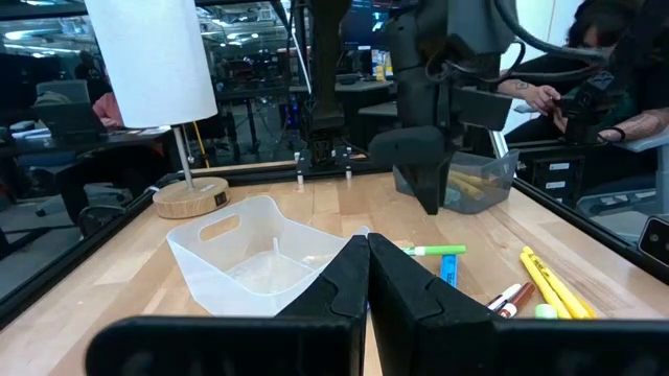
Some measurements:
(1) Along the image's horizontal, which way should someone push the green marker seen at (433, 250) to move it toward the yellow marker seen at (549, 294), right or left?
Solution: right
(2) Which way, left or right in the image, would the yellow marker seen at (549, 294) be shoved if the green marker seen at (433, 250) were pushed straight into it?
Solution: right
